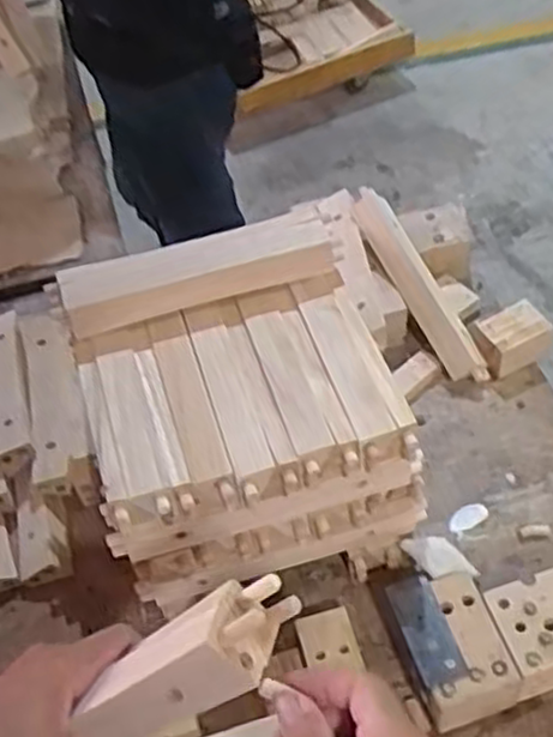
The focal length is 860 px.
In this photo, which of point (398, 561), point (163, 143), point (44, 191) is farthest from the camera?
point (163, 143)

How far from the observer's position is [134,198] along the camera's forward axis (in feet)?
5.66

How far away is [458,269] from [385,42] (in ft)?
5.81

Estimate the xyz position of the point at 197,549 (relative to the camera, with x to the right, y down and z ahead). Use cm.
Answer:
(-6.7, 15.4, 72.7)

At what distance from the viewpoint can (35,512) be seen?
85.6 centimetres

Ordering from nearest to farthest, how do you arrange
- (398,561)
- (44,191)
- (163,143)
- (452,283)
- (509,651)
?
1. (509,651)
2. (398,561)
3. (452,283)
4. (44,191)
5. (163,143)

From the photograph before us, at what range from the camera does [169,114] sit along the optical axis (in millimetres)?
1387

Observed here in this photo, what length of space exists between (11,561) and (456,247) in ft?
2.03

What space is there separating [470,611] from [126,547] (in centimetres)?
29.8

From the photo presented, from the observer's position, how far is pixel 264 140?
2.77 metres

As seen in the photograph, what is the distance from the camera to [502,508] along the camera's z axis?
0.85 meters

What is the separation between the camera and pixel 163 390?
2.446 feet

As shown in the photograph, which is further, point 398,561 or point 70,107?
point 70,107

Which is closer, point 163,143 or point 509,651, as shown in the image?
point 509,651

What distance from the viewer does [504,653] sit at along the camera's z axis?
69.4cm

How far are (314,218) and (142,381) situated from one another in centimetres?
22.0

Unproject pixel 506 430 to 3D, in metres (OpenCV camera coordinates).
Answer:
(0.248, 0.067, 0.910)

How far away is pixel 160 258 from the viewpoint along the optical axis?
771 mm

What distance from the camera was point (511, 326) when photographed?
0.94m

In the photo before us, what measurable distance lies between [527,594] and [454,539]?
0.404 ft

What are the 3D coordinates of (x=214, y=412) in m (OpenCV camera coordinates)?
(-0.053, 0.038, 0.732)

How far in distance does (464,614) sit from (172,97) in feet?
3.01
